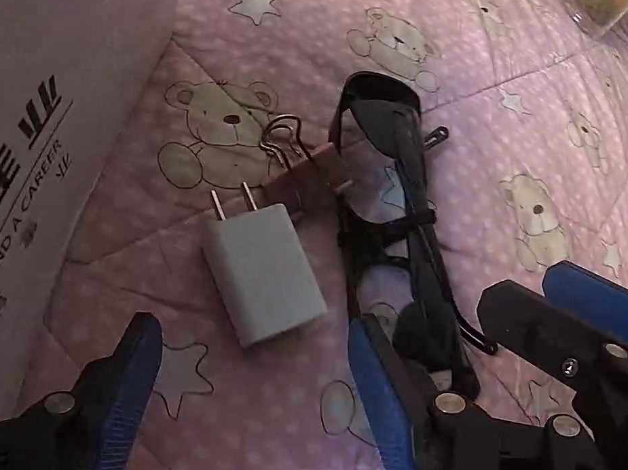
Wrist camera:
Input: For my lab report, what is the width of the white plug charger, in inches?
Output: 1.3 inches
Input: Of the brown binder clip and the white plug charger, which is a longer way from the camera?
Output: The brown binder clip
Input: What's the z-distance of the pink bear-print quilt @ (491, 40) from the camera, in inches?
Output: 10.5 inches
